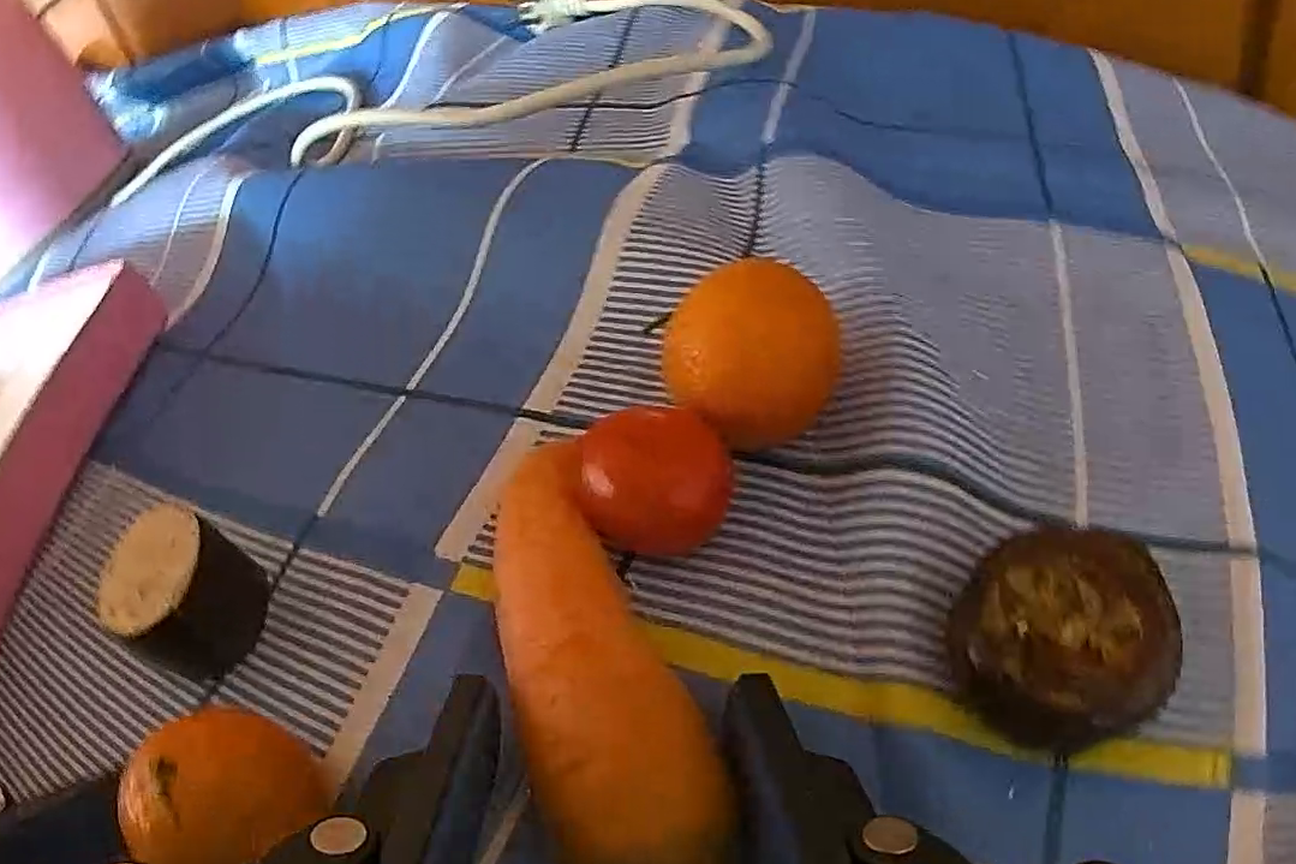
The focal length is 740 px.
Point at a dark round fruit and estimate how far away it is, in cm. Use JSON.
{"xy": [1059, 637], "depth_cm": 9.9}
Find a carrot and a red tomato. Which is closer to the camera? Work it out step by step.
Carrot: pixel (633, 794), depth ≈ 9.5 cm
Red tomato: pixel (654, 469), depth ≈ 13.7 cm
Depths: 9.5 < 13.7
Closer: carrot
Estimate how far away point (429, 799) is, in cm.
8.6
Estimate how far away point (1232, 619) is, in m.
0.108
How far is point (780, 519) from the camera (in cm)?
14.5
